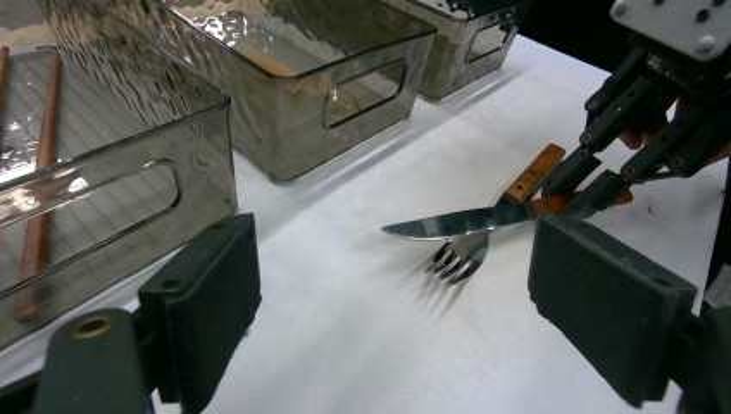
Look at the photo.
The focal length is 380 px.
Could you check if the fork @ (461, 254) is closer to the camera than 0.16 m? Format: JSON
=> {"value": false}
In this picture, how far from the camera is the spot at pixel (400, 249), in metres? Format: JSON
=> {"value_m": 0.226}
